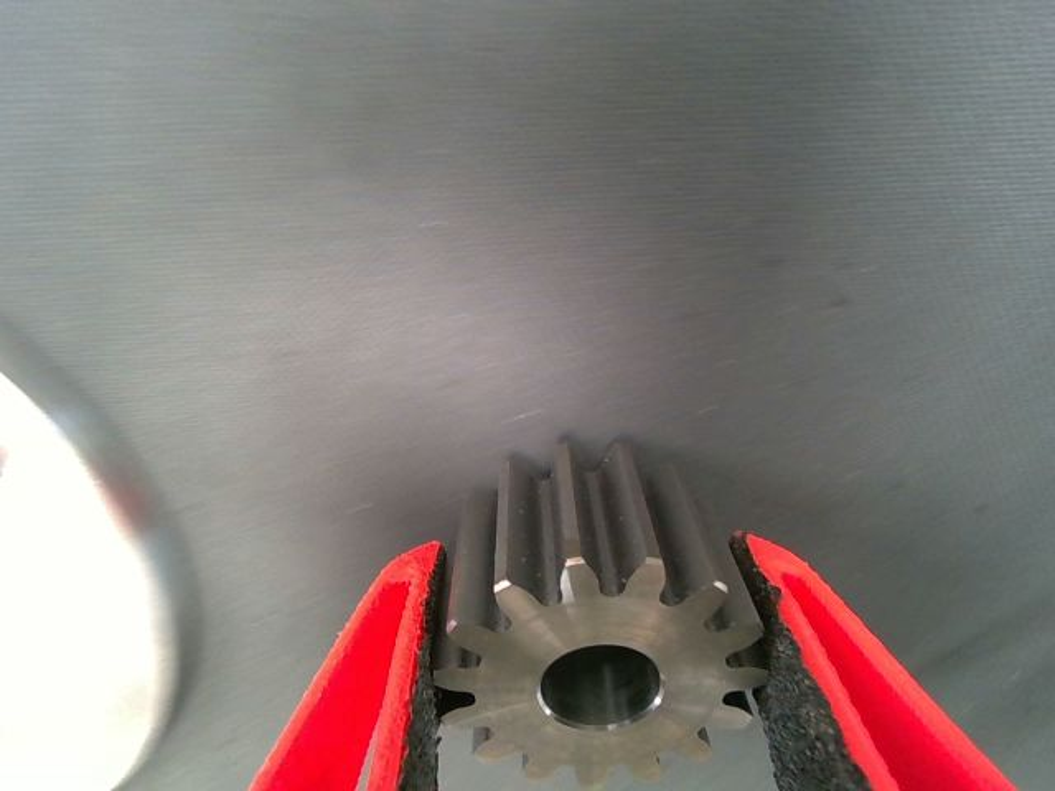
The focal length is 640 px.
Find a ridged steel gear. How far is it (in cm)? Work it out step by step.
Pixel: (602, 625)
Endpoints: (443, 628), (749, 597)
Apparent size = sqrt((749 - 443)^2 + (628 - 597)^2) = 308 px
Actual size ≈ 3.7 cm
Distance = focal length * actual size / apparent size = 640 * 3.7 / 308 = 7.7 cm
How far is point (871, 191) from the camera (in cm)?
7.9
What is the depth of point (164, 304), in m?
0.081
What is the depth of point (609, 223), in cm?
7.9
